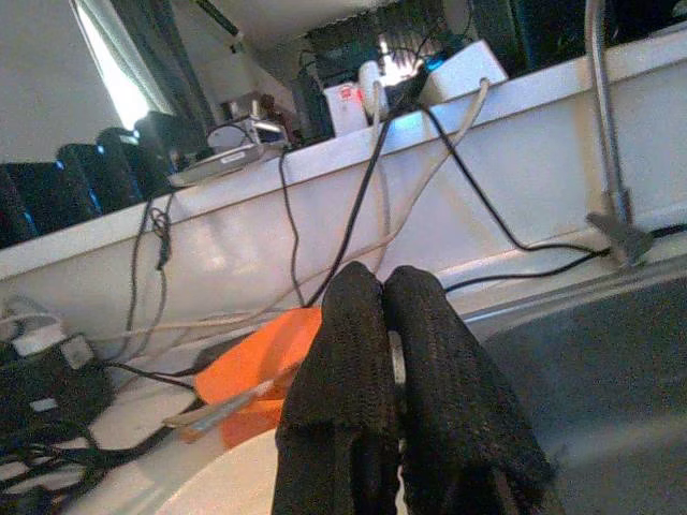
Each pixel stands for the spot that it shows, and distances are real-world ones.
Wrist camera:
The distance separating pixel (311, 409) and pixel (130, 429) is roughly 0.511 m.
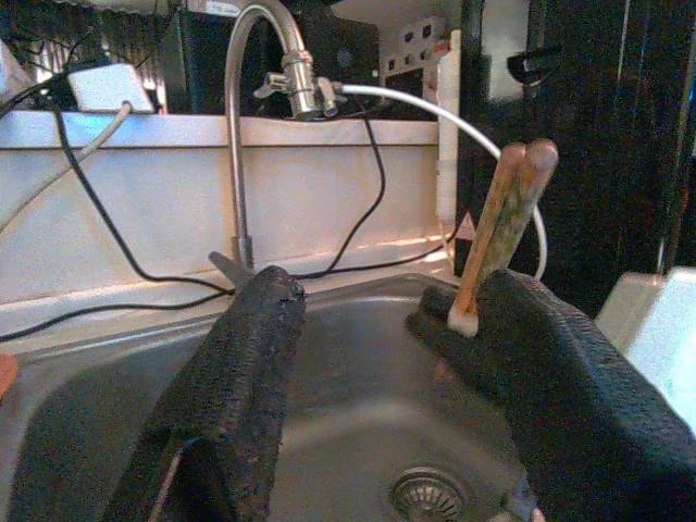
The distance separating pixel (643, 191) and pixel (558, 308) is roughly 0.428 m.
